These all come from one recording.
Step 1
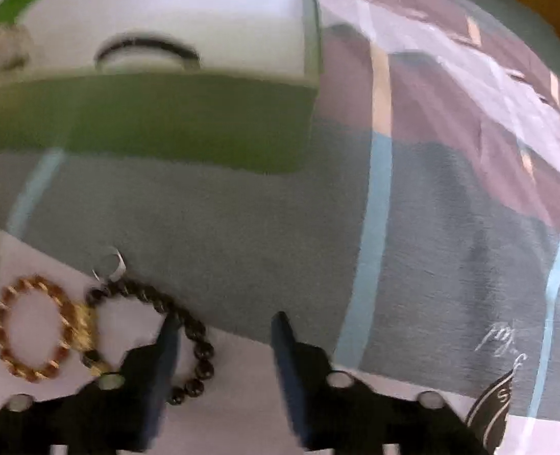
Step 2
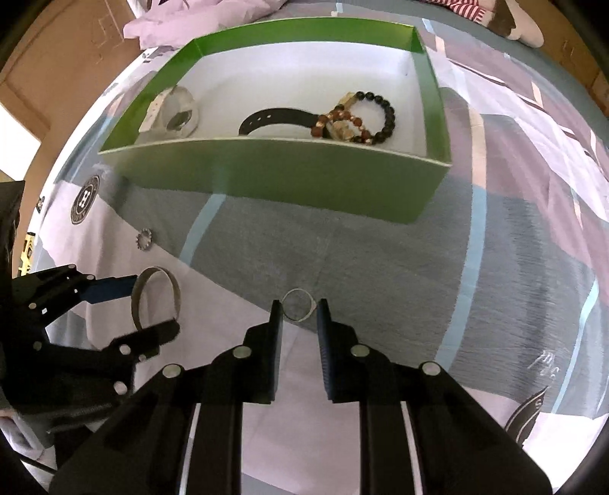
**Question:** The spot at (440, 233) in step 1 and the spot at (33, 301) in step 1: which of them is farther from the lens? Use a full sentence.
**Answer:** Given the spot at (440, 233) in step 1 and the spot at (33, 301) in step 1, the farther one from the lens is the spot at (440, 233) in step 1.

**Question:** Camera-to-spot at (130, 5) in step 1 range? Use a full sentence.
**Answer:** From the look of it, the spot at (130, 5) in step 1 is 23.8 centimetres from the camera.

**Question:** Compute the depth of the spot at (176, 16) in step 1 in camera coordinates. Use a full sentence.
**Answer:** The distance between the camera and the spot at (176, 16) in step 1 comes out to 23.5 centimetres.

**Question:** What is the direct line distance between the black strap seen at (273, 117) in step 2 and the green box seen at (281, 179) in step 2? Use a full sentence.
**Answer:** In the real scene, the black strap seen at (273, 117) in step 2 and the green box seen at (281, 179) in step 2 are separated by 4.5 centimetres, point to point.

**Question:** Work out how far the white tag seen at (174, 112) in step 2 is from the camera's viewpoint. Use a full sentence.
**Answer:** From where the picture was taken, the white tag seen at (174, 112) in step 2 is about 19.7 centimetres away.

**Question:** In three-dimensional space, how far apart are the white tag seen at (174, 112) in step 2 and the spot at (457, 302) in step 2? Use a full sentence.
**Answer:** The white tag seen at (174, 112) in step 2 and the spot at (457, 302) in step 2 are 31.3 centimetres apart.

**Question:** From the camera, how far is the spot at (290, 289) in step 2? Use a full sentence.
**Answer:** The camera sees the spot at (290, 289) in step 2 at a depth of 15.5 centimetres.

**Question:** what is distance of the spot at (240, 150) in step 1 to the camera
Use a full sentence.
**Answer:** In camera coordinates, the spot at (240, 150) in step 1 has a depth of 16.5 centimetres.

